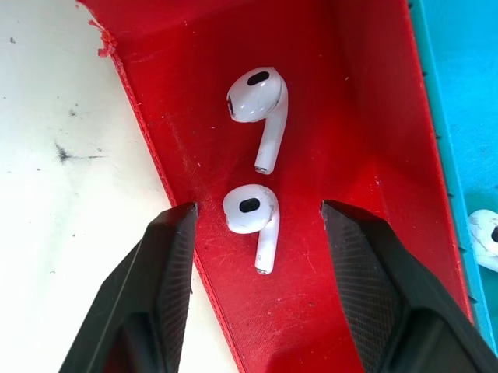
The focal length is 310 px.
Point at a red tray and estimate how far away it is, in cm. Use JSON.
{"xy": [332, 151], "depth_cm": 12.2}
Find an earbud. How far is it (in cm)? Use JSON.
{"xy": [251, 205], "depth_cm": 11.0}
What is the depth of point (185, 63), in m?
0.111
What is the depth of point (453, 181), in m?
0.085
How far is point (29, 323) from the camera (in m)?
0.130
